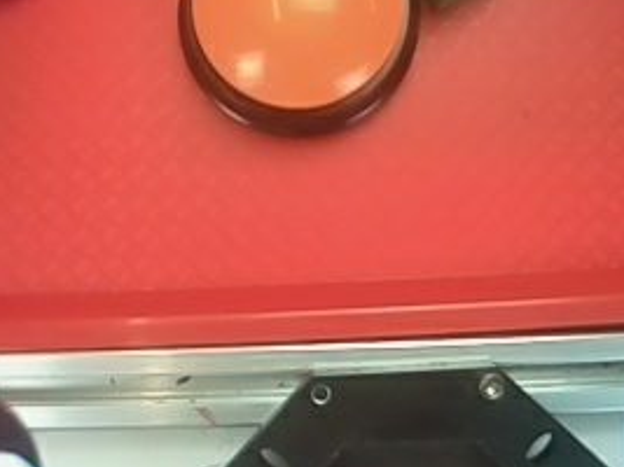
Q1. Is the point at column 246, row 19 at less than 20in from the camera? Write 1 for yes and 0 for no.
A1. 1

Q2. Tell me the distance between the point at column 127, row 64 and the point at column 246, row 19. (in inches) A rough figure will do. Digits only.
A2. 2

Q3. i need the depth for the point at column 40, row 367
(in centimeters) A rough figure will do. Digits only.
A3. 29

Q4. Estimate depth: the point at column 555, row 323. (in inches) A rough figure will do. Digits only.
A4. 11

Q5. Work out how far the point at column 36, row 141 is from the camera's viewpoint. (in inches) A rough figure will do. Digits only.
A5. 11

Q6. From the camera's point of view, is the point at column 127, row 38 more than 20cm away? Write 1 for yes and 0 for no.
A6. 1

